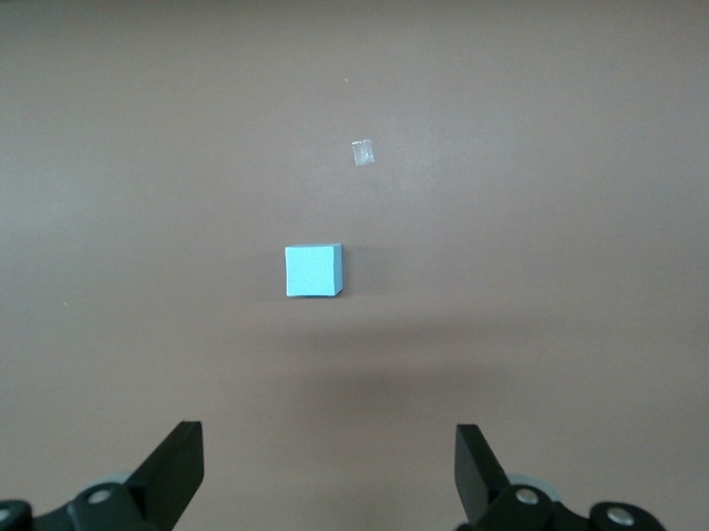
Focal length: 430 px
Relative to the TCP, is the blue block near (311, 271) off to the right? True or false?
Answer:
False
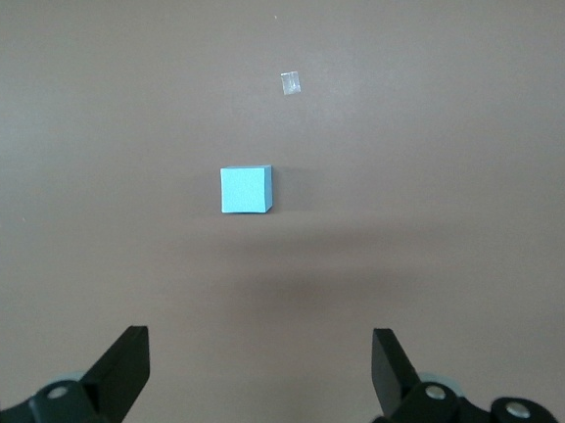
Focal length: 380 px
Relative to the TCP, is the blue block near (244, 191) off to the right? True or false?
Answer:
False
